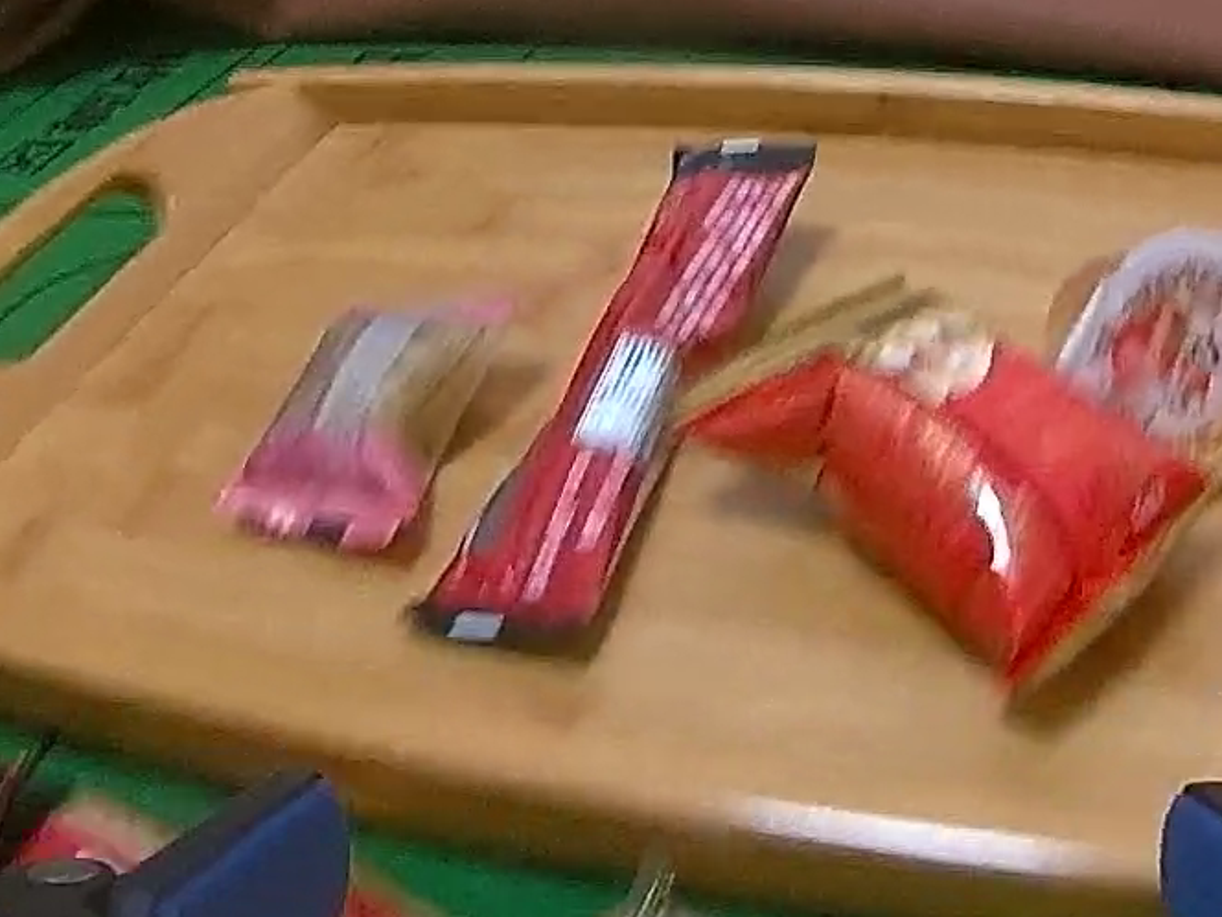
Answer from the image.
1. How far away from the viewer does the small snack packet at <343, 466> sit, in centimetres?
26.0
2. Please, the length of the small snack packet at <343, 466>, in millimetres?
56
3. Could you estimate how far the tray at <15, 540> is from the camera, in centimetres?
27.4
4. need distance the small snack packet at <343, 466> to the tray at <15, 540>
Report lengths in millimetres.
88
